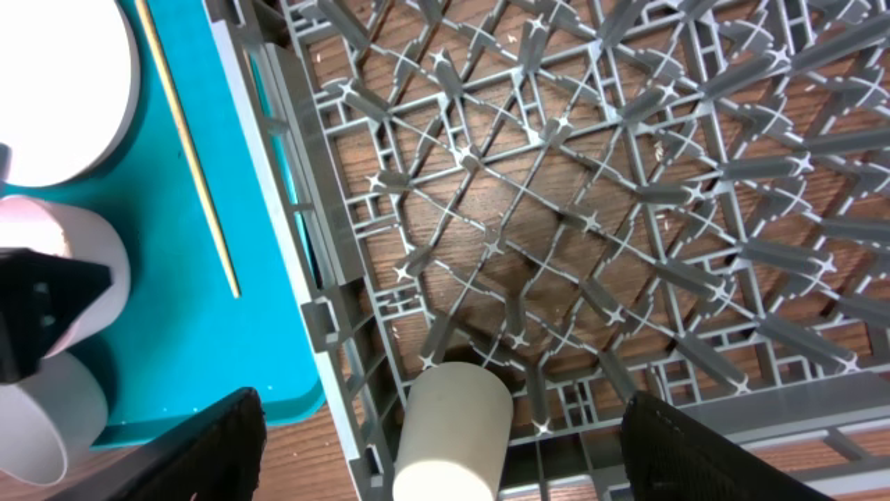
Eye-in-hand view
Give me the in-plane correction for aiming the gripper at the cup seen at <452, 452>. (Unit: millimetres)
right 6 mm / down 134 mm

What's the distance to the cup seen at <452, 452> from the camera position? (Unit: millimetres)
248 mm

